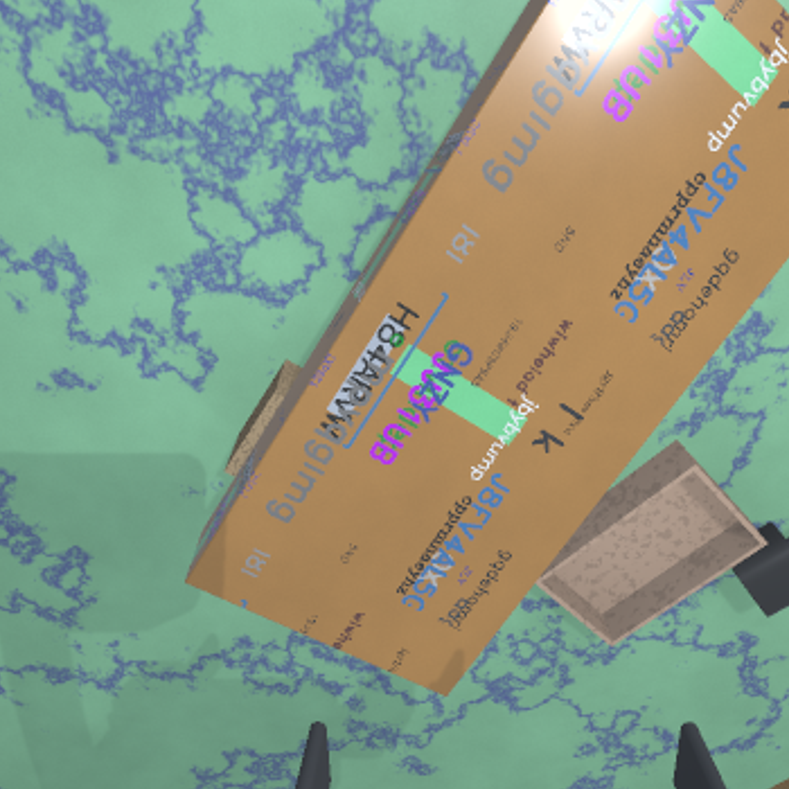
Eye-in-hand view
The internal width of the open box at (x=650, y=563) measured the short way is 6 centimeters.
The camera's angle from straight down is 25 degrees.
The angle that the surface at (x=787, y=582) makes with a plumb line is 90 degrees.
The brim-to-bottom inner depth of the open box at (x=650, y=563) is 2 centimeters.
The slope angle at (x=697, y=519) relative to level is 0 degrees.
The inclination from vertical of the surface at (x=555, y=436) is 80 degrees.
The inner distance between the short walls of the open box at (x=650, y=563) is 9 centimeters.
